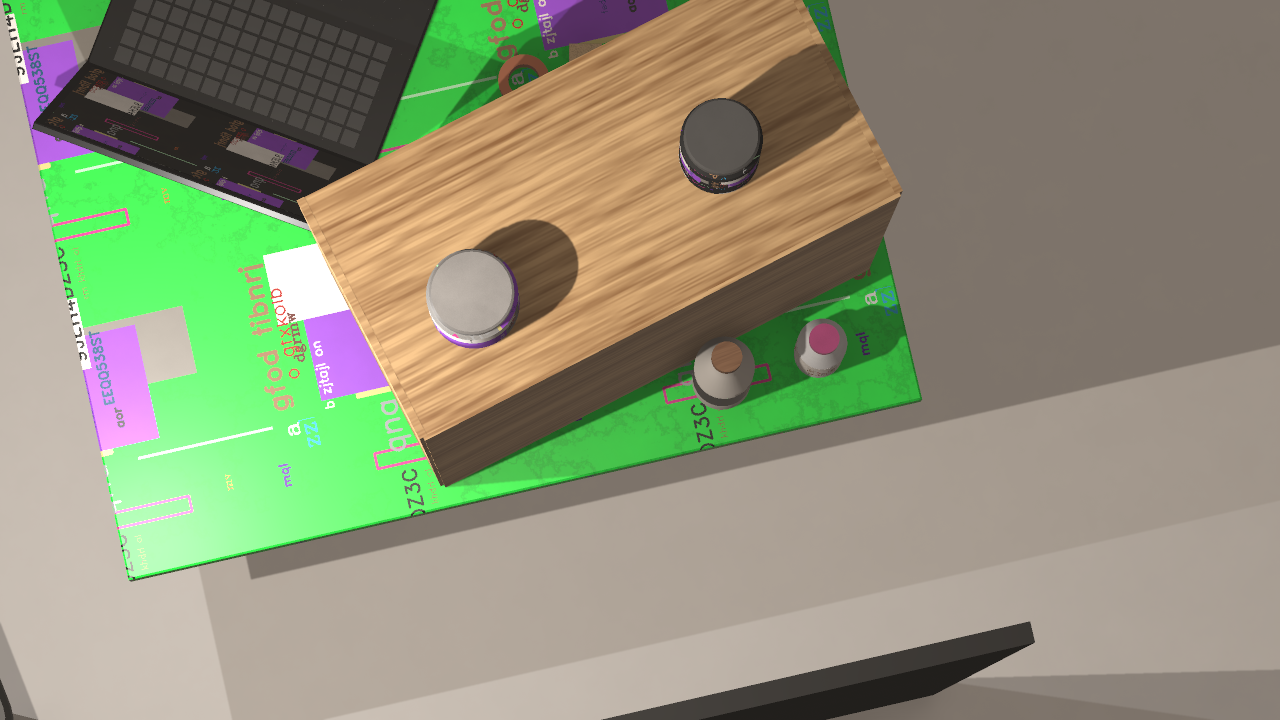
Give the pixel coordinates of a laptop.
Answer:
[243,92]

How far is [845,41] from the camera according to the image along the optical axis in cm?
585.3

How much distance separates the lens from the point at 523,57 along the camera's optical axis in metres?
4.886

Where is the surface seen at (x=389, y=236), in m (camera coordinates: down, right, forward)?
(-0.112, -0.227, 4.338)

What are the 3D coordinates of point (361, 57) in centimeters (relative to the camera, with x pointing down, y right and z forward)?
(-30.9, -28.5, 489.2)

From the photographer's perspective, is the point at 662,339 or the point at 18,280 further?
the point at 18,280

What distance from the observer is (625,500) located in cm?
579.2

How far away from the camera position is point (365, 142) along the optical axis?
16.022 feet

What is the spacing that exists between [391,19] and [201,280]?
0.330 metres

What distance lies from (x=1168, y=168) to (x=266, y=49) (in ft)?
4.591

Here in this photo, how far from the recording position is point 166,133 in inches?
188.59

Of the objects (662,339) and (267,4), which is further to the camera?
(267,4)

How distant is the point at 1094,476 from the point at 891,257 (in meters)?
0.362

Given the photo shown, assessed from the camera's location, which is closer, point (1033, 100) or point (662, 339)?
point (662, 339)

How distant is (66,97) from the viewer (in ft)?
15.720

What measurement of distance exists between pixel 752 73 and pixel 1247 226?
161.1 cm

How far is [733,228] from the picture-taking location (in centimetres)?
434.1

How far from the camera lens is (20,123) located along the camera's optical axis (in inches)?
229.75
